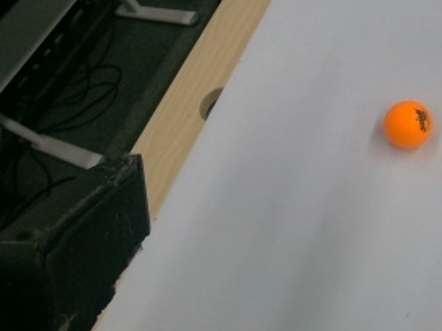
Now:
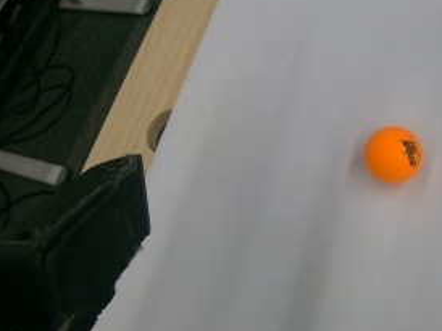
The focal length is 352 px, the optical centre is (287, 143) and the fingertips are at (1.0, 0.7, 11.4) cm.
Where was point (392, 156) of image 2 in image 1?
[407, 123]
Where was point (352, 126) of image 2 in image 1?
[374, 103]
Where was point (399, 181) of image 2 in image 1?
[412, 145]
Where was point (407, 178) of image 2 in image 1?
[419, 142]
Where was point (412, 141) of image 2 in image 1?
[424, 111]
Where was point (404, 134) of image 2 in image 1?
[417, 106]
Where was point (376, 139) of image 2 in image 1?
[394, 110]
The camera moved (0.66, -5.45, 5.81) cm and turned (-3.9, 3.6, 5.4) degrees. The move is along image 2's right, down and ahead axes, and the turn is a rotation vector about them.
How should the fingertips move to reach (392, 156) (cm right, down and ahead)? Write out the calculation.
Match in image 1: (407, 123)
Lens distortion: small
Without the rotation = (407, 123) rotated by (3.9, -3.6, -5.4) degrees = (380, 89)
Shift in y = 89 − 156 = -67 px
Pixels from centre = 89 − 143 = -54 px
Depth = (focal length × move down − pixels from centre × move ahead) / shift = (352 × (-5.45) − (-54) × 5.81) / (-67) = (-1918.4 − (-313.74)) / (-67) = -1604.66 / (-67) = 24.0 cm
Right of the camera = (x − centre x) × depth / focal length = (392 − 287) × 24.0 / 352 = 7.2 cm
Down from the camera = (y − centre y) × depth / focal length = (156 − 143) × 24.0 / 352 = 0.9 cm
From the fingertips = (right, down, depth) − fingertips = (7.2, 0.9, 24.0) − (1.0, 0.7, 11.4) = (6.2, 0.2, 12.6) cm
Between the fingers? no
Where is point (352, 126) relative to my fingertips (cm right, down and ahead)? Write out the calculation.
Match in image 1: (374, 103)
Lens distortion: small
Without the rotation = (374, 103) rotated by (3.9, -3.6, -5.4) degrees = (346, 72)
Shift in y = 72 − 126 = -54 px
Pixels from centre = 72 − 143 = -71 px
Depth = (focal length × move down − pixels from centre × move ahead) / shift = (352 × (-5.45) − (-71) × 5.81) / (-54) = (-1918.4 − (-412.51)) / (-54) = -1505.89 / (-54) = 27.9 cm
Right of the camera = (x − centre x) × depth / focal length = (352 − 287) × 27.9 / 352 = 5.2 cm
Down from the camera = (y − centre y) × depth / focal length = (126 − 143) × 27.9 / 352 = -1.3 cm
From the fingertips = (right, down, depth) − fingertips = (5.2, -1.3, 27.9) − (1.0, 0.7, 11.4) = (4.2, -2.0, 16.5) cm
Between the fingers? no
